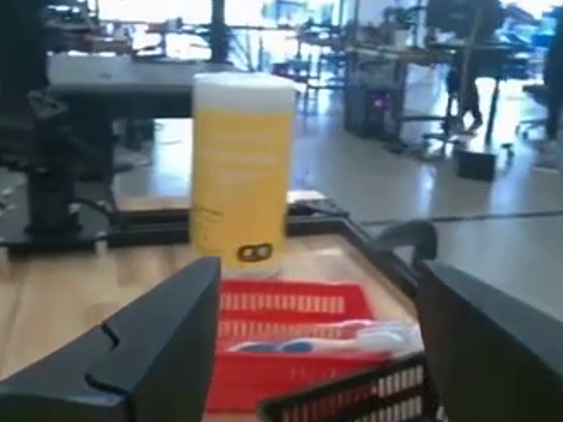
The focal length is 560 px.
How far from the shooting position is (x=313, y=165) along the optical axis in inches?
164.41

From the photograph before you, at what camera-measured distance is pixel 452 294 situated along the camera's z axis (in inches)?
3.62

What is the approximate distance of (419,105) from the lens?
4956mm

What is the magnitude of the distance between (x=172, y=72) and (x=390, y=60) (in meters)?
3.906

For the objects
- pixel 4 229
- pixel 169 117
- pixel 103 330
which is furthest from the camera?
pixel 169 117

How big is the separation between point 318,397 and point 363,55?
4.750 metres

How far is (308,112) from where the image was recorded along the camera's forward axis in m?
5.435

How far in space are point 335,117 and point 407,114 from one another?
72.5 cm

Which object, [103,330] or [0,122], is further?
[0,122]

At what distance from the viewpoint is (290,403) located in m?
0.350

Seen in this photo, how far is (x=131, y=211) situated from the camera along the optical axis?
739 millimetres

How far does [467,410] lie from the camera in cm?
8.9

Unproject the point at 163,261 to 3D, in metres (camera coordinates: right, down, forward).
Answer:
(-0.134, 0.057, 0.639)

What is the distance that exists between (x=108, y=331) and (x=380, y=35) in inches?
199.68

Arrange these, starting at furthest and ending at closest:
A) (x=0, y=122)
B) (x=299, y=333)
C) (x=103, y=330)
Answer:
(x=0, y=122) > (x=299, y=333) > (x=103, y=330)

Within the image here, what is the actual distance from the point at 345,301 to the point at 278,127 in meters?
0.187

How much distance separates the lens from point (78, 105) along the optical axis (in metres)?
0.929

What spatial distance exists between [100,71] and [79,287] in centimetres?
63.4

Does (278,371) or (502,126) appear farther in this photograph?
(502,126)

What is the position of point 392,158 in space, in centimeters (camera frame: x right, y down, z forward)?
(88.6, -42.2, 447.3)

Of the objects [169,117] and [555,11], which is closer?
[169,117]

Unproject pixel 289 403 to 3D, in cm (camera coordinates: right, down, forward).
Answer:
(0.5, 11.9, 35.0)

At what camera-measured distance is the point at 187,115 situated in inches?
40.22
